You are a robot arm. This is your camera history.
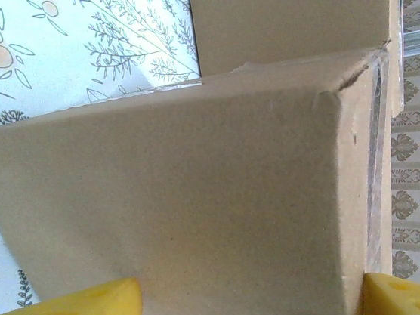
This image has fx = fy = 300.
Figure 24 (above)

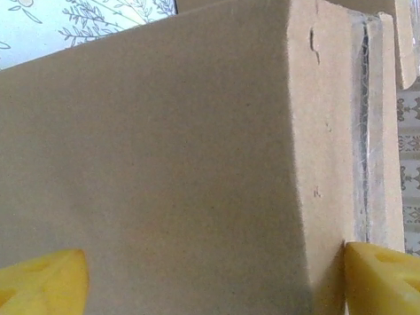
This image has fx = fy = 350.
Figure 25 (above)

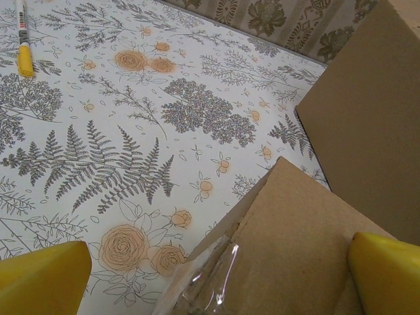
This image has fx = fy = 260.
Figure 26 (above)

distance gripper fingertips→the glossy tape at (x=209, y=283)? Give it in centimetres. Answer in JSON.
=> {"estimate_cm": 1.9}
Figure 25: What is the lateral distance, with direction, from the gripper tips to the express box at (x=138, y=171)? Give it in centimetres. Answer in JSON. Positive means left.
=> {"left_cm": 2.1}
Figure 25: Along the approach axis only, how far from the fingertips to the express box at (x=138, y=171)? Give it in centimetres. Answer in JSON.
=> {"estimate_cm": 1.9}
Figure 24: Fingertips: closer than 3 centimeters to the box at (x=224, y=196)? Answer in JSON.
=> {"estimate": false}
